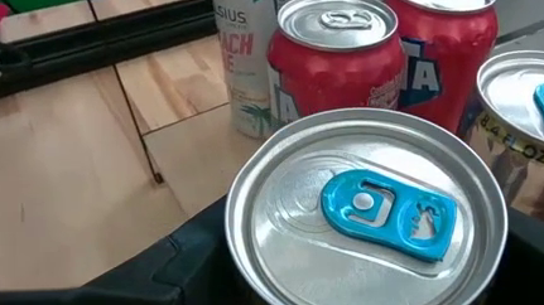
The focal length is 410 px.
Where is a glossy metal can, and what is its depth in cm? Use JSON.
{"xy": [366, 221], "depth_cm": 7.4}
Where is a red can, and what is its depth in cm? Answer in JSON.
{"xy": [337, 59], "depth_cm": 16.9}
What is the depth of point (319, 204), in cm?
7.8
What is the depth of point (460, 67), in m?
0.208
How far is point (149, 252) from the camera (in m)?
0.068
